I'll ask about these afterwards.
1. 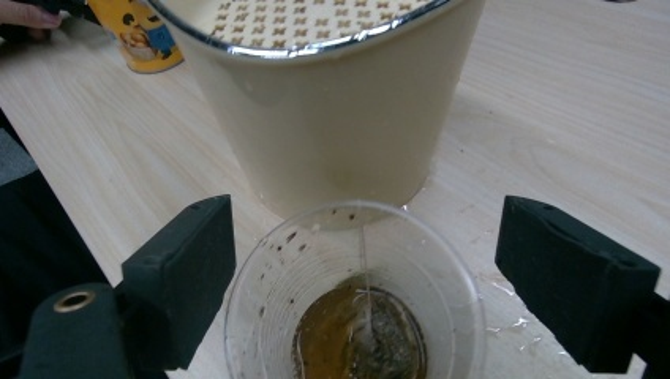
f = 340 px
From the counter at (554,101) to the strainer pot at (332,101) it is 227 millimeters.
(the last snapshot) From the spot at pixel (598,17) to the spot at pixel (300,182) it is 354 millimeters.
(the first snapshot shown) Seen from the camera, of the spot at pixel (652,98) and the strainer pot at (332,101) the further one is the spot at pixel (652,98).
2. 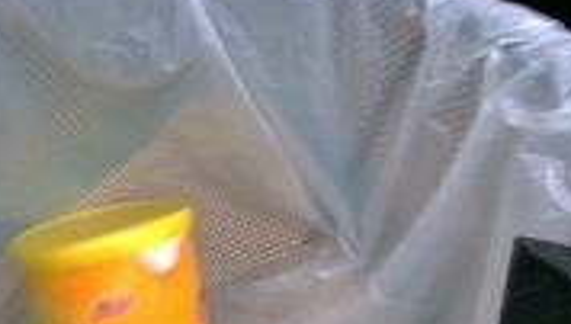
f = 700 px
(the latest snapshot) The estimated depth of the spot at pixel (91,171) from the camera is 243 millimeters.
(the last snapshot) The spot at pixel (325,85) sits 240 millimeters from the camera.
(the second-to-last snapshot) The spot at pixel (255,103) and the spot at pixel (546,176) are 197 millimeters apart.
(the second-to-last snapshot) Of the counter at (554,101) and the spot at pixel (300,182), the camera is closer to the spot at pixel (300,182).
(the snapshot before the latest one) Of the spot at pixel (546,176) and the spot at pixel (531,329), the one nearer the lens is the spot at pixel (531,329).
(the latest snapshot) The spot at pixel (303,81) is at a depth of 240 millimeters.
